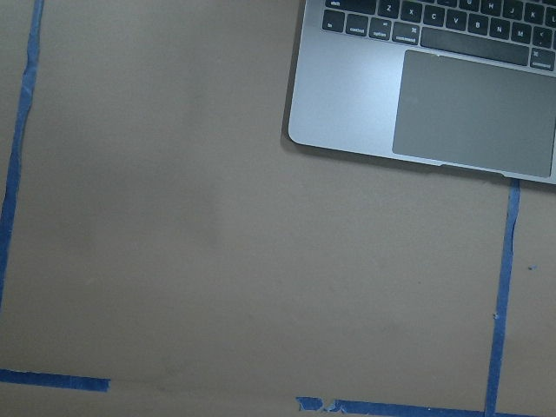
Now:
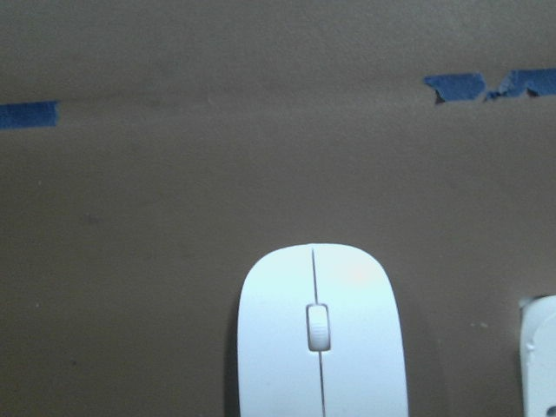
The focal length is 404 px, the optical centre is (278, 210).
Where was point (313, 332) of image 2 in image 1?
out of view
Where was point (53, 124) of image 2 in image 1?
[105, 391]
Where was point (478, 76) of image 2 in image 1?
[320, 399]
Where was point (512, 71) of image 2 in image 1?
[336, 399]
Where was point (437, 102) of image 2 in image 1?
[299, 410]
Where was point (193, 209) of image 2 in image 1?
out of view
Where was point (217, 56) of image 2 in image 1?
[198, 371]
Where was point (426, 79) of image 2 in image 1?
[296, 398]
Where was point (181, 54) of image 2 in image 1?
[180, 366]
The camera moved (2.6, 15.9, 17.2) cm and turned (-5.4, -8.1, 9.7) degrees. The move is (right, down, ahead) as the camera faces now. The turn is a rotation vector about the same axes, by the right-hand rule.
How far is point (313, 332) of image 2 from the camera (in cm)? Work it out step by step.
Match in image 1: out of view, so can't triangulate
Estimated depth ≈ 13.7 cm
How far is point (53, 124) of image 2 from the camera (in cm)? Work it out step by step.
Match in image 1: (105, 391)
Lens distortion: small
With the camera's turn undone = (105, 391) rotated by (5.4, 8.1, -9.7) degrees = (201, 360)
Parallax in y = 360 − 124 = 236 px
Pixels from centre = 360 − 210 = 150 px
Depth = (focal length × move down − pixels from centre × move ahead) ÷ parallax = (404 × 15.9 − 150 × 17.2) ÷ 236 = (6423.6 − 2580) ÷ 236 = 3843.6 ÷ 236 = 16.3 cm
